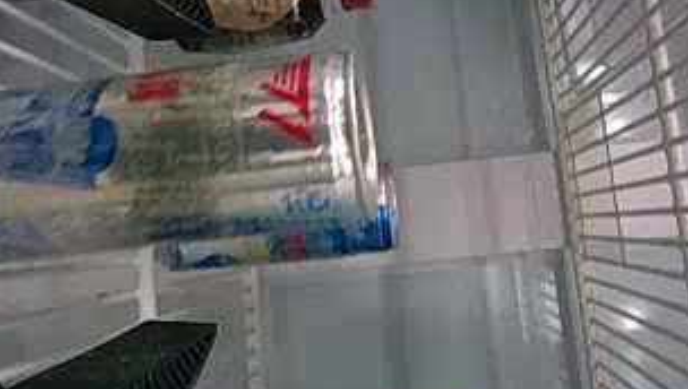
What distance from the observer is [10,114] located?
5.63 inches

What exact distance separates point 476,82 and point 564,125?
0.294 ft

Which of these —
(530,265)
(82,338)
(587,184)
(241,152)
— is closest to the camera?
(241,152)

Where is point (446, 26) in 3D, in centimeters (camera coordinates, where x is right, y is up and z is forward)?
(9.6, 15.7, 44.5)

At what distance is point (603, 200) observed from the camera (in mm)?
351

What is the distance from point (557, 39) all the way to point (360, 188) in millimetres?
344

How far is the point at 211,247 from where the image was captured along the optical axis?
0.902 feet

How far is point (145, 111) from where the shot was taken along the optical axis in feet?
0.438

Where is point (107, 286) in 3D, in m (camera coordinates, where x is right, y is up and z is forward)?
(-0.111, -0.043, 0.246)

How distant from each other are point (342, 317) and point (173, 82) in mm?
338

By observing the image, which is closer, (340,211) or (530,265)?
(340,211)

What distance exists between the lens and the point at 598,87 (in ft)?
1.050

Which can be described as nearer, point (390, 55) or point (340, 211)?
point (340, 211)

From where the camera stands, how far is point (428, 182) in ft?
1.386

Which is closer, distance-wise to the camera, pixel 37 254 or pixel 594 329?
pixel 37 254

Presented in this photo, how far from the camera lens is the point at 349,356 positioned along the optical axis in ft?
1.443

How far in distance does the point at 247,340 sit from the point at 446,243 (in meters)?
0.187

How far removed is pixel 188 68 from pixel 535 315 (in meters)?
0.372

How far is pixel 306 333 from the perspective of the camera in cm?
44.5

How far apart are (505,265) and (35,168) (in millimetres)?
369

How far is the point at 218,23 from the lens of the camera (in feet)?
0.991

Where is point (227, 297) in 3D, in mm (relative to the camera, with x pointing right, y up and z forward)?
(-91, -82, 406)

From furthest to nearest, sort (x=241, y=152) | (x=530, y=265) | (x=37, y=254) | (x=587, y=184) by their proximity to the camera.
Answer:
(x=530, y=265) → (x=587, y=184) → (x=37, y=254) → (x=241, y=152)
